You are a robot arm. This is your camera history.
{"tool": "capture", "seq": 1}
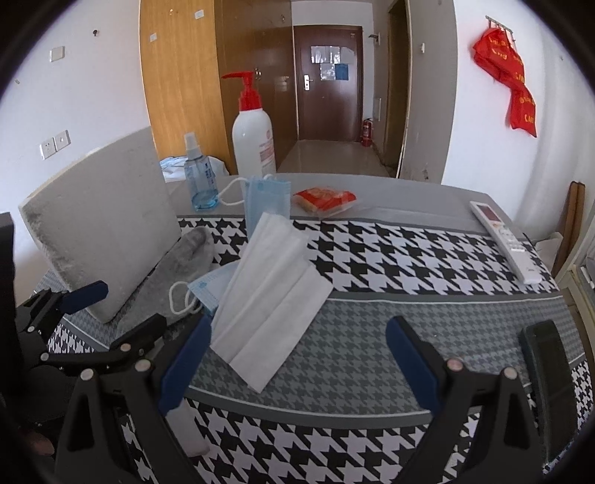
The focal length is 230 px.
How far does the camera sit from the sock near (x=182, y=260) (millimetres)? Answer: Along the camera's viewing axis, the sock near (x=182, y=260) is 232 mm out.
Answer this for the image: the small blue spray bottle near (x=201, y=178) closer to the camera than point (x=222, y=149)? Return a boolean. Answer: True
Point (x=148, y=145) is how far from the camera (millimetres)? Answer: The camera is separated from point (x=148, y=145) by 197 mm.
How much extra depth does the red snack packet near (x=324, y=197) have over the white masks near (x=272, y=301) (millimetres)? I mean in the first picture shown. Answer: How much farther the red snack packet near (x=324, y=197) is than the white masks near (x=272, y=301) from the camera: 115 mm.
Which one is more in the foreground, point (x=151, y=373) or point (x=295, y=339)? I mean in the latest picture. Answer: Of point (x=151, y=373) and point (x=295, y=339), the camera is closer to point (x=151, y=373).
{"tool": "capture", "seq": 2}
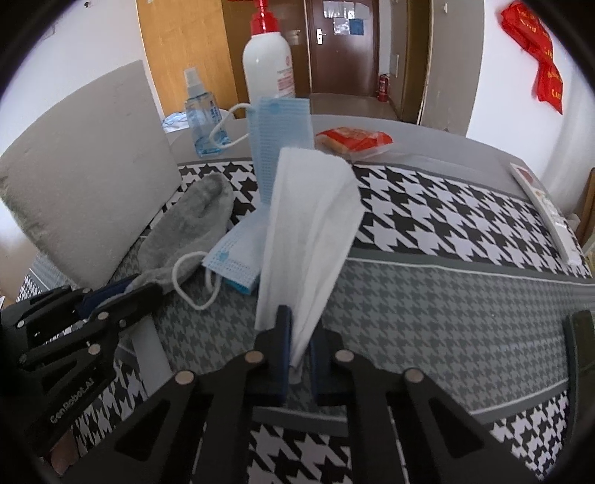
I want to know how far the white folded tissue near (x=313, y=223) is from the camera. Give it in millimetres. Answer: The scene depth at the white folded tissue near (x=313, y=223) is 125 mm.
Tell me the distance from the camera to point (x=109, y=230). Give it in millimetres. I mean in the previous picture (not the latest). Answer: The depth of point (x=109, y=230) is 171 mm.
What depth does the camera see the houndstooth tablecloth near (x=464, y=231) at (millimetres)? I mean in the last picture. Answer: The scene depth at the houndstooth tablecloth near (x=464, y=231) is 162 mm.
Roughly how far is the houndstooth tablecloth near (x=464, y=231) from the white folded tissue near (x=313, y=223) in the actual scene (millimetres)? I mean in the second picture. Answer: The direct distance between the houndstooth tablecloth near (x=464, y=231) and the white folded tissue near (x=313, y=223) works out to 144 mm.
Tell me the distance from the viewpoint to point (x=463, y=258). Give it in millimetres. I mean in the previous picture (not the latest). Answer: The picture puts point (x=463, y=258) at a depth of 230 mm.
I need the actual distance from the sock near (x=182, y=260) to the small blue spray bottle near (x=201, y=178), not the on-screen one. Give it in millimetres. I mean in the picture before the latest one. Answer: Going straight from the sock near (x=182, y=260) to the small blue spray bottle near (x=201, y=178) covers 146 mm.
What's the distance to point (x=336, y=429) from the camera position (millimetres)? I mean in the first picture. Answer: The depth of point (x=336, y=429) is 117 mm.
